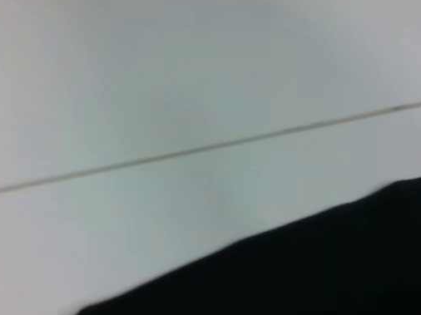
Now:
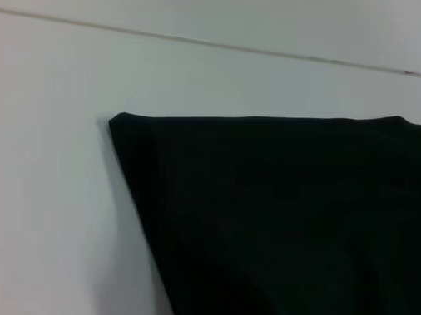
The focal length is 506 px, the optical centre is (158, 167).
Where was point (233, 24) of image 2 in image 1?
[195, 118]
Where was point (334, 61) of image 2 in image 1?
[313, 125]
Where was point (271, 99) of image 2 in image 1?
[252, 201]
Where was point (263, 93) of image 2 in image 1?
[241, 196]
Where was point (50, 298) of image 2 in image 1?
out of view
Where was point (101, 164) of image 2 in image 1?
out of view
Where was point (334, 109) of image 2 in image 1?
[323, 188]
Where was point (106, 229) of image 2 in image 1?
out of view
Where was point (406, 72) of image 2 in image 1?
[394, 109]
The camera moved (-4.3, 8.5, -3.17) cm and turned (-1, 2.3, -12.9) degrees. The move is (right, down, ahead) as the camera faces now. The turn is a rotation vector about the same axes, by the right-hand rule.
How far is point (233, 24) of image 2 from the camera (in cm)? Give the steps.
In image 1: (195, 118)
Lens distortion: small
Without the rotation = (195, 118) rotated by (1, -2.3, 12.9) degrees = (186, 117)
Disparity in y = 117 - 24 = 93 px
Pixels from centre = 117 - 167 = -50 px
Depth = (focal length * move down - pixels from centre * move ahead) / disparity = (506 * 8.5 - (-50) * (-3.17)) / 93 = (4301 - 158.5) / 93 = 4142.5 / 93 = 44.5 cm
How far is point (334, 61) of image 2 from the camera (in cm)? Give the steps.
In image 1: (313, 125)
Lens distortion: small
Without the rotation = (313, 125) rotated by (1, -2.3, 12.9) degrees = (298, 150)
Disparity in y = 150 - 61 = 89 px
Pixels from centre = 150 - 167 = -17 px
Depth = (focal length * move down - pixels from centre * move ahead) / disparity = (506 * 8.5 - (-17) * (-3.17)) / 89 = (4301 - 53.89) / 89 = 4247.11 / 89 = 47.7 cm
